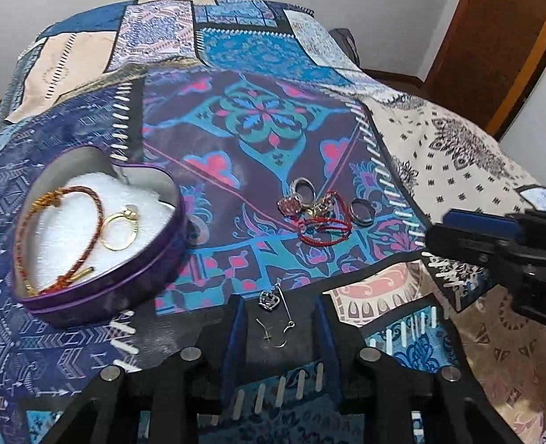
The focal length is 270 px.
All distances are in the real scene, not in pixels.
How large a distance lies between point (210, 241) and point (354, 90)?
0.348m

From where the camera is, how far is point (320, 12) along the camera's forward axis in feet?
3.920

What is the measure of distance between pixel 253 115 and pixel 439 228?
0.152m

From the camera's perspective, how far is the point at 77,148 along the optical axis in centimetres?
13.2

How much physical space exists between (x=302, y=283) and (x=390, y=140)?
164 millimetres

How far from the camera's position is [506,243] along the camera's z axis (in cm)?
9.3

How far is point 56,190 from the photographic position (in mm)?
119

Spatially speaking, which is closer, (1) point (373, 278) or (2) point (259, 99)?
(1) point (373, 278)

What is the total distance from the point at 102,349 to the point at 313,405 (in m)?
0.104

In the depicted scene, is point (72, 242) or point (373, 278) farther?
point (373, 278)

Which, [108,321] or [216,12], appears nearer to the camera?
[108,321]

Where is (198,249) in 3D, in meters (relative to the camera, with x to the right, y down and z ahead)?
(-0.042, 0.015, 0.149)

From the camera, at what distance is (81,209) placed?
0.404 ft

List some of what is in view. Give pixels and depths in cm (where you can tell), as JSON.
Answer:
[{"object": "red-and-gold cord bracelet", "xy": [93, 215]}, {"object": "purple heart-shaped tin", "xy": [139, 268], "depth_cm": 10.8}, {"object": "wooden door", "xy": [498, 25]}, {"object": "gold ring", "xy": [119, 233]}, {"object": "dark ring", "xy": [362, 213]}]

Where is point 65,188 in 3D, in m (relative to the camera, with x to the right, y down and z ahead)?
(-0.122, -0.021, 0.124)

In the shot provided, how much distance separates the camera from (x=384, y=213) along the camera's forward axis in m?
0.199

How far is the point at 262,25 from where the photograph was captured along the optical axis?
0.515 m

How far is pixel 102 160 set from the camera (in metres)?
0.137
